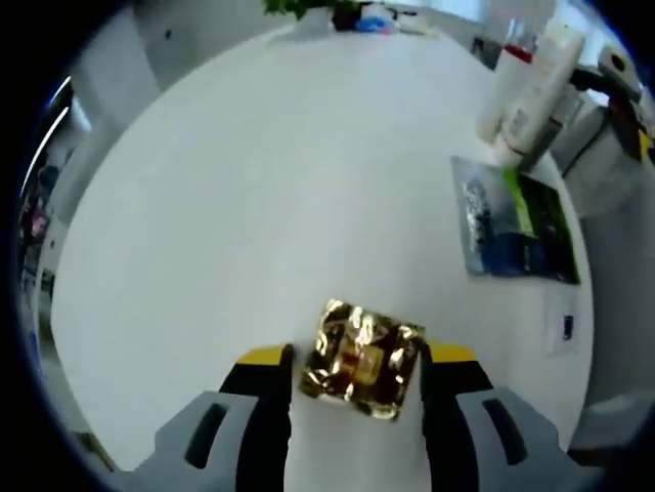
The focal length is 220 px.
Operator: Tell me how far into the scene the gold foil sachet near (x=361, y=359) sits, measured from the camera.
Robot: Roughly 11.9 centimeters.
Operator: Of the two, the white round table near (x=256, y=183) and the surface at (x=320, y=287), which one is farther back?
Robot: The white round table near (x=256, y=183).
Operator: Tell me how far into the scene the surface at (x=453, y=292) sits, measured from the camera.
Robot: Roughly 13.3 centimeters.
